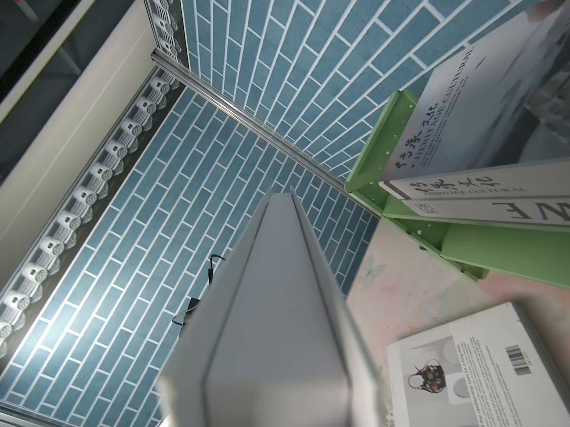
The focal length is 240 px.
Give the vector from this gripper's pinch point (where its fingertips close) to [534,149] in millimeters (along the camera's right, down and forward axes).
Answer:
(178, -96, 84)

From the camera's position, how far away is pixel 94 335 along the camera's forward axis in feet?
2.195

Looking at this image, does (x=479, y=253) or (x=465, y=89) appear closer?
(x=465, y=89)

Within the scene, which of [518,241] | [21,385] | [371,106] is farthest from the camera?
[21,385]

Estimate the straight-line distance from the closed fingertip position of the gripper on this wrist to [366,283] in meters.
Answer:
0.792

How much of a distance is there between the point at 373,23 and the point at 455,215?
32.4 centimetres

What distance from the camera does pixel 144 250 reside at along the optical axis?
728 mm

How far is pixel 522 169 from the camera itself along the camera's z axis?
18.1 centimetres

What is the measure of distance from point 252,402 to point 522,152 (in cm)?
23.8

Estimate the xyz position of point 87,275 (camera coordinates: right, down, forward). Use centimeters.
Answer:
(-57.8, 17.2, 67.7)

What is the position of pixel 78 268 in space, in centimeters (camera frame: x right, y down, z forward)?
(-60.1, 15.1, 67.1)

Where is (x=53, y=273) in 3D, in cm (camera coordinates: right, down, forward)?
(-65.8, 15.9, 65.2)

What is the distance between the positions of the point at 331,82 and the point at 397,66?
143 millimetres

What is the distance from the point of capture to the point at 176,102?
798mm

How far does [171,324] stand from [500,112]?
852 millimetres

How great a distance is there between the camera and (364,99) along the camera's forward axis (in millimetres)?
560

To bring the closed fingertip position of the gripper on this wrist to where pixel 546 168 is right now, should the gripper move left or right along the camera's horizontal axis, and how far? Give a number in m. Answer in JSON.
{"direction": "right", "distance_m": 0.178}

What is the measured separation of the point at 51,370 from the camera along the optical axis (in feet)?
2.075

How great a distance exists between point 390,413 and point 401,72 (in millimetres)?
660

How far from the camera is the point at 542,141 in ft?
0.574

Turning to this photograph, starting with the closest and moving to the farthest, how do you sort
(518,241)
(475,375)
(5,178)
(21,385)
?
(518,241), (475,375), (21,385), (5,178)

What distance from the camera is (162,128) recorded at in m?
0.777

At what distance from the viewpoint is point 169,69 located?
778mm

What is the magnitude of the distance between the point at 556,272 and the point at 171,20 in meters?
0.881

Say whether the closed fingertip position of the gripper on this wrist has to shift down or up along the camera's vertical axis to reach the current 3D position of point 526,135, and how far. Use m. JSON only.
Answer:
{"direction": "up", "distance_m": 0.108}

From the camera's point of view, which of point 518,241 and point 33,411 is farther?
point 33,411

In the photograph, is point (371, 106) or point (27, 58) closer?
point (371, 106)
